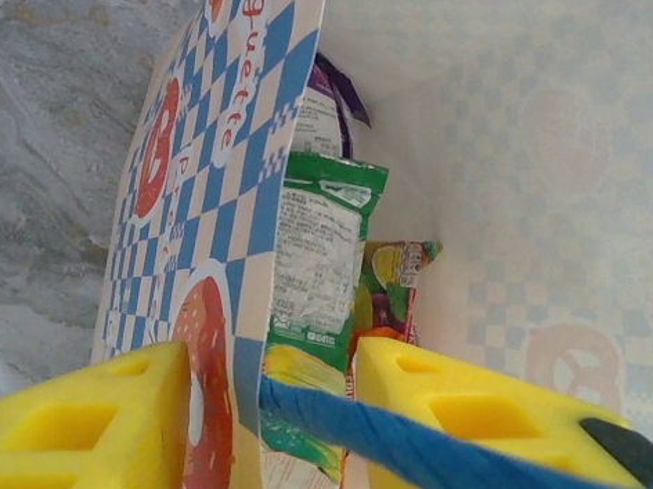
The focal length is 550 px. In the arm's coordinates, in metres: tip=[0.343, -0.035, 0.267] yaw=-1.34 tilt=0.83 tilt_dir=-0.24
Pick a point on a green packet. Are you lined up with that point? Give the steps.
Green packet: at (331, 194)
Where the gripper would land if lowered straight down: (97, 333)
Offset right in the picture ≈ 0.108 m
Offset up in the picture ≈ 0.069 m
Picture right, in the arm's axes = (cos(yaw), sin(yaw)) = (cos(-1.34), sin(-1.34)) = (0.229, -0.973)
Picture up, in the arm's axes = (-sin(yaw), cos(yaw)) = (0.973, 0.229)
Move = offset right × picture right + offset up × picture up = 0.108 × (0.229, -0.973) + 0.069 × (0.973, 0.229) = (0.092, -0.089) m
Target = tip + move = (0.343, -0.035) + (0.092, -0.089) = (0.435, -0.124) m
Distance to move = √(0.092² + (-0.089)²) = 0.128 m
Lined up (within 0.02 m)? 0.128 ≥ 0.02, so no
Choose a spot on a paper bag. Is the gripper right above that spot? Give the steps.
Paper bag: at (512, 31)
Where the gripper would land if lowered straight down: (97, 333)
Offset right in the picture ≈ 0.175 m
Offset up in the picture ≈ 0.145 m
Picture right, in the arm's axes = (cos(yaw), sin(yaw)) = (cos(-1.34), sin(-1.34)) = (0.229, -0.973)
Picture up, in the arm's axes = (-sin(yaw), cos(yaw)) = (0.973, 0.229)
Move = offset right × picture right + offset up × picture up = 0.175 × (0.229, -0.973) + 0.145 × (0.973, 0.229) = (0.181, -0.137) m
Target = tip + move = (0.343, -0.035) + (0.181, -0.137) = (0.524, -0.172) m
Distance to move = √(0.181² + (-0.137)²) = 0.227 m
Lined up (within 0.02 m)? 0.227 ≥ 0.02, so no
